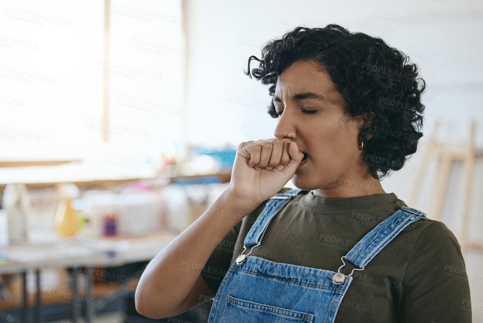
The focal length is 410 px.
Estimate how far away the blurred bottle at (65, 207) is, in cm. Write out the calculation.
Opposite edges: (67, 183), (66, 238)
True span ≈ 33.7 cm
Apparent span = √((67 - 66)² + (238 - 183)²) = 55 px
Distance = focal length × true span / apparent span = 410 × 33.7 / 55 = 251.2 cm
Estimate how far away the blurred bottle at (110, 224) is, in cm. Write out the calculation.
Opposite edges: (110, 213), (110, 236)
True span ≈ 14.7 cm
Apparent span = 236 - 213 = 23 px
Distance = focal length × true span / apparent span = 410 × 14.7 / 23 = 262.0 cm
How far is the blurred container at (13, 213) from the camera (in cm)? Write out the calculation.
Opposite edges: (15, 183), (15, 243)
True span ≈ 34.5 cm
Apparent span = 243 - 183 = 60 px
Distance = focal length × true span / apparent span = 410 × 34.5 / 60 = 235.8 cm
